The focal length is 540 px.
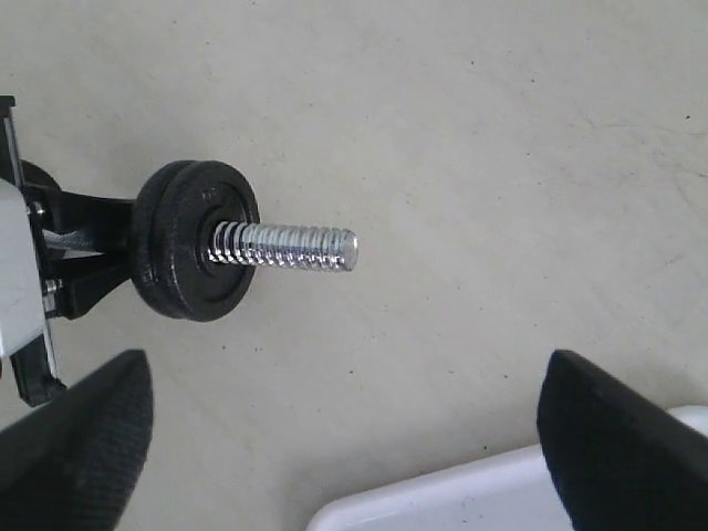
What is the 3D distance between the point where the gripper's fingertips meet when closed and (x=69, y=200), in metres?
0.178

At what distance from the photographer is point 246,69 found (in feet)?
1.312

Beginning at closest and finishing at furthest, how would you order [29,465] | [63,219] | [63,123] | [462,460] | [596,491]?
[29,465], [596,491], [63,219], [462,460], [63,123]

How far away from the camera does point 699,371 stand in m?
0.304

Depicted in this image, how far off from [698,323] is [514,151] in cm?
14.3

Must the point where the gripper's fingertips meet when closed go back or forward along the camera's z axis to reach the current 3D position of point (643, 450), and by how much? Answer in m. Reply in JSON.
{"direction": "back", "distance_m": 0.038}

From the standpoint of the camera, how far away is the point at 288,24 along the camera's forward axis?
0.397 meters

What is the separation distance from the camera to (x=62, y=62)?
1.437 feet

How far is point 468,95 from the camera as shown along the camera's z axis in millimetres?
359

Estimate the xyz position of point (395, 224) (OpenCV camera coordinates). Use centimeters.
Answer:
(2.8, -1.2, 35.7)

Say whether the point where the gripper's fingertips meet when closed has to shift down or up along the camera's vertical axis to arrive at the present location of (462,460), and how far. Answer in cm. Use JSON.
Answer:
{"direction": "down", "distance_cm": 9.7}

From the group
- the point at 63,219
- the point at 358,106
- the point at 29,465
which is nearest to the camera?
the point at 29,465

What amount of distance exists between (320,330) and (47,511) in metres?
0.280

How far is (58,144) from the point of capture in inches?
16.80

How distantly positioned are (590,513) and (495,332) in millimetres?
238

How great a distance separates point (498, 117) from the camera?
0.352 metres

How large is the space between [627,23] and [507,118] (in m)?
0.092

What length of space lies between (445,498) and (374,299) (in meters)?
0.124

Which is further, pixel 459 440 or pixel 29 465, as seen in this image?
pixel 459 440

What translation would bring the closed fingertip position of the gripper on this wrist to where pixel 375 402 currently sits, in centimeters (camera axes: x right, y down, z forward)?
(1.5, 6.8, 22.3)

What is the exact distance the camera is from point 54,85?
0.436 m

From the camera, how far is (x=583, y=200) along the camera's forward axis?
332 mm

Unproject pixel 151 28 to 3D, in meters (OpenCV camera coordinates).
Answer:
(-0.155, -0.165, 0.424)

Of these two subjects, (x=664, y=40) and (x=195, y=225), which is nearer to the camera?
(x=195, y=225)

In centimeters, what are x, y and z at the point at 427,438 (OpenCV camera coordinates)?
(4.6, 11.9, 33.2)

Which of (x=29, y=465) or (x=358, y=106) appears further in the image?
(x=358, y=106)

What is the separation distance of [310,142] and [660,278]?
0.234 meters
